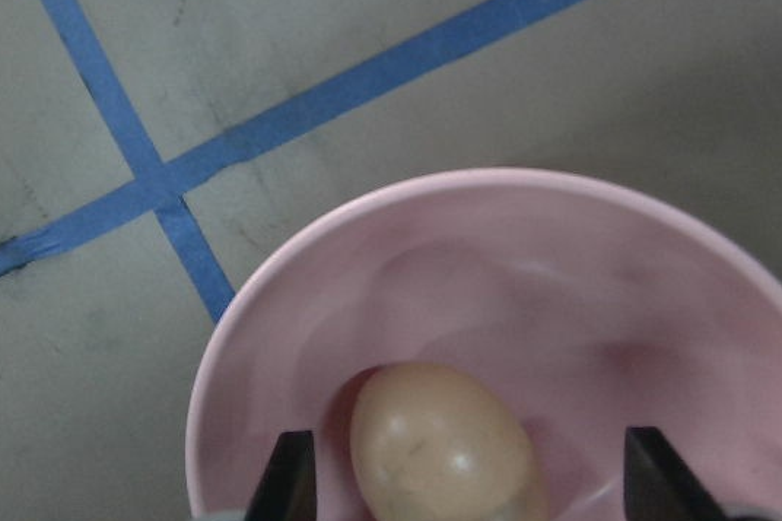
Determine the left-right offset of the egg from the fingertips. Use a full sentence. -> The side-to-side move that centers the gripper on the egg is 0.2 inches left.
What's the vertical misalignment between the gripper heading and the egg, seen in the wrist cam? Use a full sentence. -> Seen from the wrist camera, the egg sits off the gripper axis vertically, at 0.1 inches up.
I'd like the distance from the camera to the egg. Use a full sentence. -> The distance from the camera to the egg is 6.1 inches.
